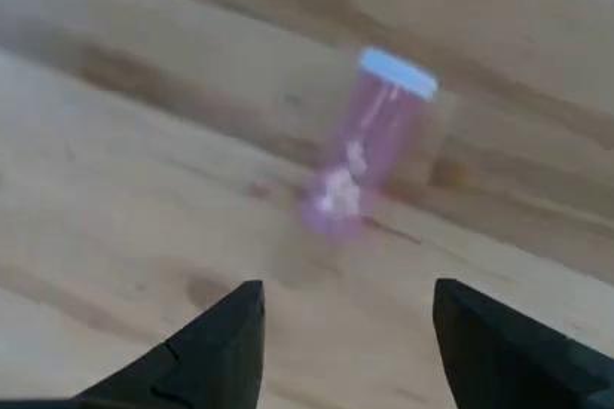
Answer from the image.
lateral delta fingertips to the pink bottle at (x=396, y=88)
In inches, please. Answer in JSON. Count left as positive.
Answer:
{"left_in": -0.8}
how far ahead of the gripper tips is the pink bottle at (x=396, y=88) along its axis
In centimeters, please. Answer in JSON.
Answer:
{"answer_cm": 8.0}
